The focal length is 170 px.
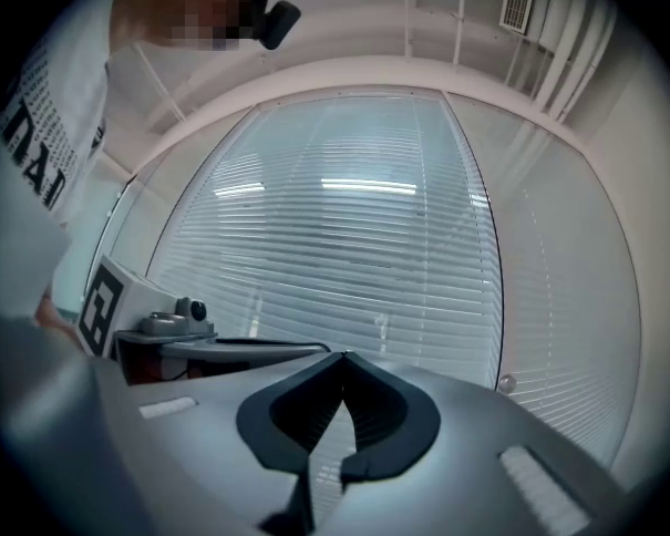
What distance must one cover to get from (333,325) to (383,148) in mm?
534

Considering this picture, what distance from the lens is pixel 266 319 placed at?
1.140 feet

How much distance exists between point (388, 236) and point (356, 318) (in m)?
0.19

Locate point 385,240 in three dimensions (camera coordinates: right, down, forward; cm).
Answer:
(11.3, -6.1, 35.8)

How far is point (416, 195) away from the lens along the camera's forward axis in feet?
1.25

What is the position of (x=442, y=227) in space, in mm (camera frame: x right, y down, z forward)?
(251, -96, 345)

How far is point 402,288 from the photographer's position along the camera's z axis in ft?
1.05

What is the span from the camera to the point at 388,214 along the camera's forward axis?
37.8cm

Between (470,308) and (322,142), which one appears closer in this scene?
(470,308)

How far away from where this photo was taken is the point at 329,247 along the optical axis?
0.38m

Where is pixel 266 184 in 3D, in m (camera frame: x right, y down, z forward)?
(-0.219, -0.265, 0.482)

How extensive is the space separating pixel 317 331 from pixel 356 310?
0.09 metres

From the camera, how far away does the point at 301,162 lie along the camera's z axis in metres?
0.49

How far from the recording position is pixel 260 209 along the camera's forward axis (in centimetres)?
44.9

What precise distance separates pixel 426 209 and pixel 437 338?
29.5 centimetres

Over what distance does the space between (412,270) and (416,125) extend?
1.919ft

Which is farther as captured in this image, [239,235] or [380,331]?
[239,235]

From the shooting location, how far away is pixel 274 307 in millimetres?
354

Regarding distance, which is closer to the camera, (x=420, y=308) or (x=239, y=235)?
(x=420, y=308)

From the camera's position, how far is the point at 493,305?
0.27 metres

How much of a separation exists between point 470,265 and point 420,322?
17.5 centimetres
